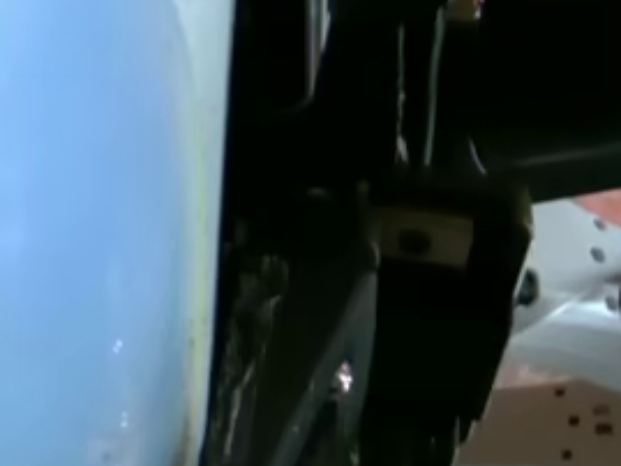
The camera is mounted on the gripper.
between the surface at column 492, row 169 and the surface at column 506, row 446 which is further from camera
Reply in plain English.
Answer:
The surface at column 506, row 446 is the more distant one.
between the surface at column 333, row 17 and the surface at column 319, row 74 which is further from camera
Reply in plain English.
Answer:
The surface at column 319, row 74 is the more distant one.
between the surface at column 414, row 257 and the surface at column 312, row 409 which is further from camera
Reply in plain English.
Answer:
The surface at column 414, row 257 is the more distant one.
